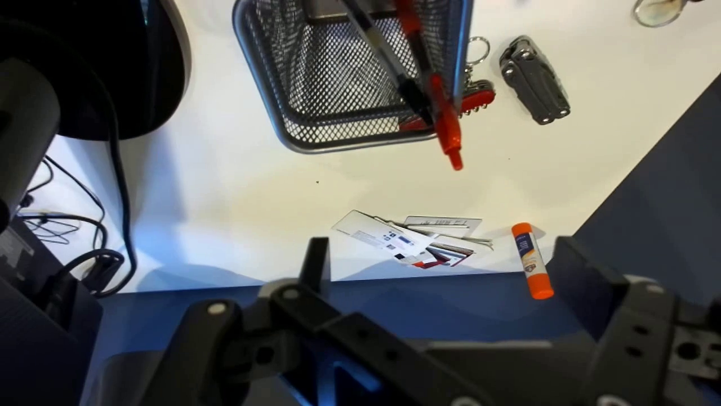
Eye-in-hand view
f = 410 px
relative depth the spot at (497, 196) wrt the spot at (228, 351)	434 millimetres
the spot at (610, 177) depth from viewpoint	509 millimetres
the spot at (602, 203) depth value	571 millimetres
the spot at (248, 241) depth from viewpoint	580 millimetres
